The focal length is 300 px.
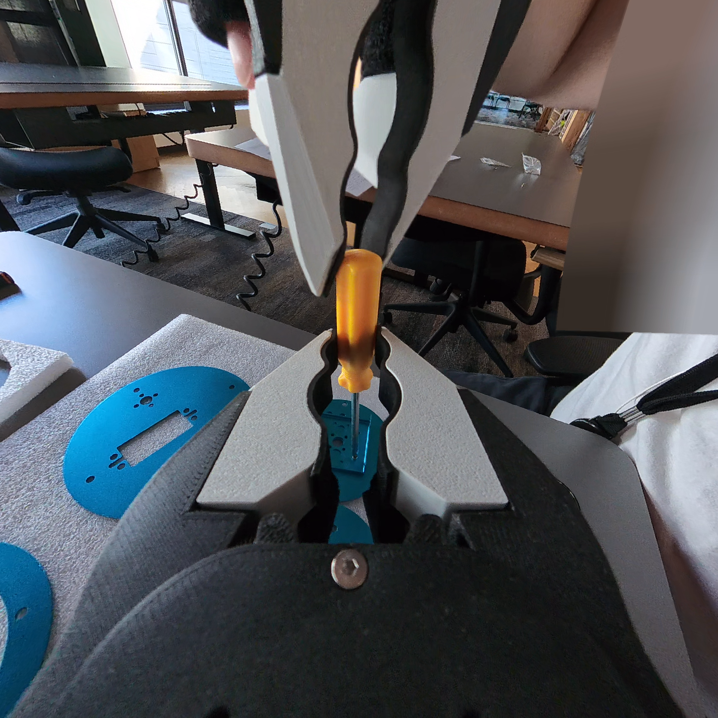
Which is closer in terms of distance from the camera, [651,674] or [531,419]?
[651,674]

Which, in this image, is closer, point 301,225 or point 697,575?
point 301,225

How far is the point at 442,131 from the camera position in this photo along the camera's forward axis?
10.1cm

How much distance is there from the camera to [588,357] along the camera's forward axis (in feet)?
1.562

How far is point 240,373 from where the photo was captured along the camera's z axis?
260 mm

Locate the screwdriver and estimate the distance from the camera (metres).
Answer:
(355, 318), 0.120 metres

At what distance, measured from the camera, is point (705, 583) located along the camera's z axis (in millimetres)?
191

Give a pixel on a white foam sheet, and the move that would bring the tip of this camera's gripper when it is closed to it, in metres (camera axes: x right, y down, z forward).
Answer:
(58, 501), offset (-0.175, 0.098, 0.024)

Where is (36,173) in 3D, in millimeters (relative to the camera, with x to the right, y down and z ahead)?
(-1354, -777, 1263)

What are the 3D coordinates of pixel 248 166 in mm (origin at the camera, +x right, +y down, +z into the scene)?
(-203, -353, 553)

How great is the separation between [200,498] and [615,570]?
9.46 inches

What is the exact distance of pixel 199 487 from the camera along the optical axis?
6.7 cm

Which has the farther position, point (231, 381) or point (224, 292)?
point (224, 292)

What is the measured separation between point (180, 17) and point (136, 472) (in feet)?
16.313

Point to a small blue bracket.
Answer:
(351, 441)

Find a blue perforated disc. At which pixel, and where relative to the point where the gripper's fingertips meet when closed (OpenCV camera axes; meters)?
(351, 493), offset (-0.004, 0.101, 0.041)

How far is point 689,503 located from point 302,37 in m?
0.319

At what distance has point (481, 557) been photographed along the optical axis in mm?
51

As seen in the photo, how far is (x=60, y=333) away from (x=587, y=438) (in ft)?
1.554

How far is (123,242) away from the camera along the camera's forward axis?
1.814m

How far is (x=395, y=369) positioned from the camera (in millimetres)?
104

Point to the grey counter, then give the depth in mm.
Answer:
(97, 299), 318 mm
